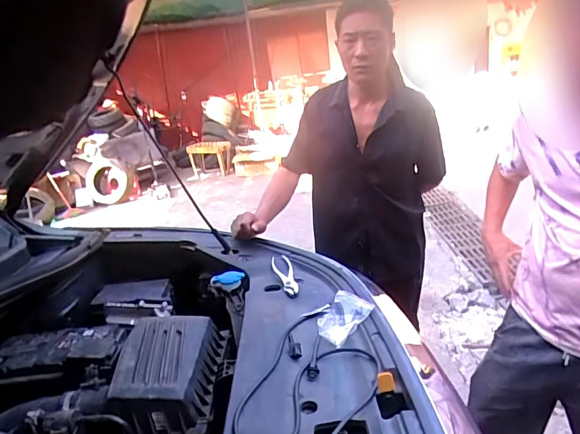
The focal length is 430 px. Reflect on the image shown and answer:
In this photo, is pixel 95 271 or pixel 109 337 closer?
pixel 109 337

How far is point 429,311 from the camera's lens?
278.2 centimetres

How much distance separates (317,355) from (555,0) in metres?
0.765

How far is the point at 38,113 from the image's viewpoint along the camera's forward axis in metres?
1.156

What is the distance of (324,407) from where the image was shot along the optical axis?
25.39 inches

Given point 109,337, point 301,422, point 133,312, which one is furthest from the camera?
point 133,312

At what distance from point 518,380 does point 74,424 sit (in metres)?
1.001

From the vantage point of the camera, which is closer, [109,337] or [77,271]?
[109,337]

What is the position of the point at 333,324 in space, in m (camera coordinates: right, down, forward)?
(0.083, 0.204, 0.815)

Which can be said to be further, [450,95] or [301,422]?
[450,95]

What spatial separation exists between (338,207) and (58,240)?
2.836 feet

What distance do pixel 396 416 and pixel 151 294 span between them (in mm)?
809

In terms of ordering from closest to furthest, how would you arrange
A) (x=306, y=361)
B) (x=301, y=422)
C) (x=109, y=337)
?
(x=301, y=422) → (x=306, y=361) → (x=109, y=337)

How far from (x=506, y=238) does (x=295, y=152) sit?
68.3 cm

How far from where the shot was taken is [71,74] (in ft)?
3.605

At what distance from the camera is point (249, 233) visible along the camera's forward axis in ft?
3.963

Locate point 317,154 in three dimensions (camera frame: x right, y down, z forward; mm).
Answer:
(92, -209, 1428)

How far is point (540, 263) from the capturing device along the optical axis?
0.986 meters

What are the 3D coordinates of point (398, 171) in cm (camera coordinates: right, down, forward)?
(35.7, -14.9, 141.6)

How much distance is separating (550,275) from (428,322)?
5.866 feet

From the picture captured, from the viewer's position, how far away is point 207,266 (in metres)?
1.245

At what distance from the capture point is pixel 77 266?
3.907ft

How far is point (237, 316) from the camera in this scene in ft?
3.406
